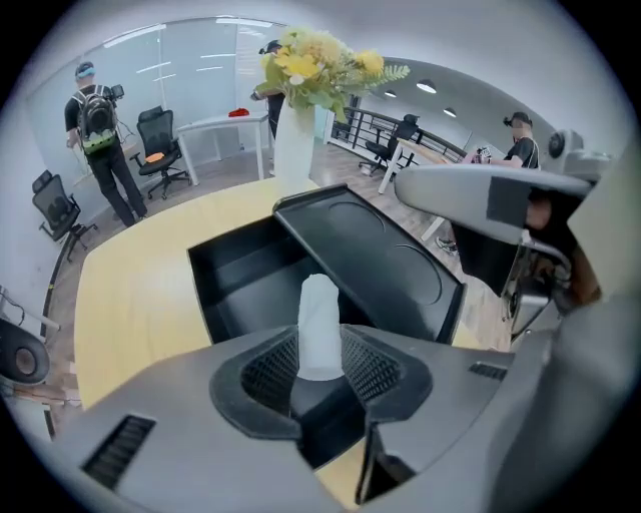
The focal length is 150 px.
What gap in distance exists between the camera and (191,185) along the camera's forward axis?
4.897 feet

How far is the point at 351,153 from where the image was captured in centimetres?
287.8

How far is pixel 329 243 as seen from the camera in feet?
0.50

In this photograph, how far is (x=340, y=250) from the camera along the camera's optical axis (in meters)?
0.15

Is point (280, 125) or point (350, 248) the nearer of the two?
point (350, 248)

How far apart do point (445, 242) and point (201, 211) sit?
199.2 centimetres

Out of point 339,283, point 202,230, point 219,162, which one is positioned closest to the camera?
point 339,283

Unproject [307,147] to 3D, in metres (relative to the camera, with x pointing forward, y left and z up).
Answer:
(0.220, 0.018, 0.175)

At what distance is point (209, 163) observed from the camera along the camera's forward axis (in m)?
1.93

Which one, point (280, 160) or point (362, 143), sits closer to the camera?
point (280, 160)

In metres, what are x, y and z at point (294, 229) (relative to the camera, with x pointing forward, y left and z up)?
(0.157, 0.025, 0.025)

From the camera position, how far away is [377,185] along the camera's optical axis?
2041 mm

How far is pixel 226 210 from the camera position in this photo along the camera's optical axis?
24.5 cm

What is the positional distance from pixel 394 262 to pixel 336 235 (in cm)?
6.9

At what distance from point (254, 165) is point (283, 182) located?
222.6 centimetres

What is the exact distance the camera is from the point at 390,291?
130 millimetres

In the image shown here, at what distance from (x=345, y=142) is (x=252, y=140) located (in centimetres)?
223.7
